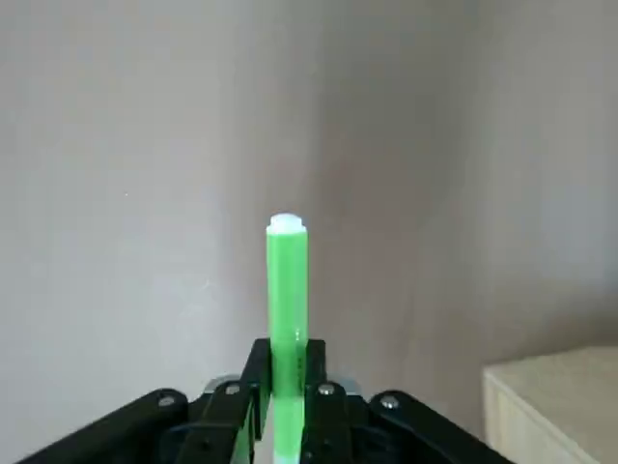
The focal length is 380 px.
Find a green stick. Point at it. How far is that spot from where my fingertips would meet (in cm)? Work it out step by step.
Where the fingertips would meet: at (290, 359), depth ≈ 15.6 cm
Green stick: at (287, 289), depth ≈ 14.8 cm
Ahead = object depth - fingertip depth = 14.8 - 15.6 = -0.8 cm
Right of the fingertips ≈ -0.1 cm
Down from the fingertips ≈ -3.0 cm
Distance = sqrt(ahead^2 + right^2 + down^2) = sqrt((-0.8)^2 + (-0.1)^2 + (-3.0)^2) = 3.1 cm
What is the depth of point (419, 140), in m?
0.343
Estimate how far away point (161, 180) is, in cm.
32.6
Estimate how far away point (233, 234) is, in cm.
33.6
